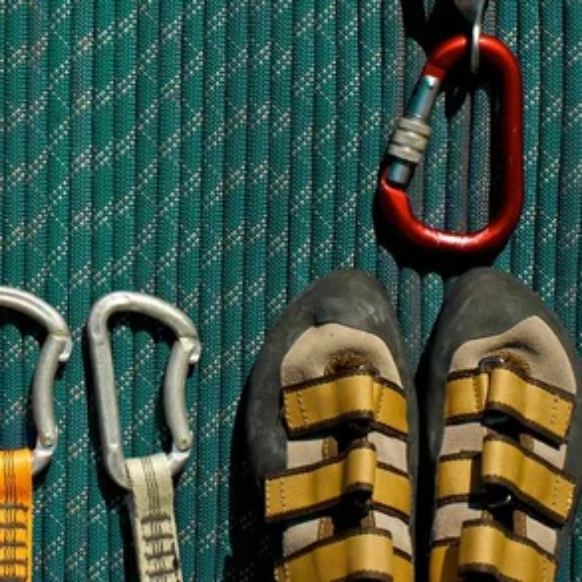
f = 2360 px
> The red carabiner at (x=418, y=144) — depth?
around 1178 millimetres
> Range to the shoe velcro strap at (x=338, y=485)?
around 1171 millimetres
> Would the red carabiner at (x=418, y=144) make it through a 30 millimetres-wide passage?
nope
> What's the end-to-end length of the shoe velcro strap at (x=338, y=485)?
around 72 millimetres
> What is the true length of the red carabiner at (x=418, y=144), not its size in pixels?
around 114 millimetres
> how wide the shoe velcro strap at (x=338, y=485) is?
around 23 millimetres
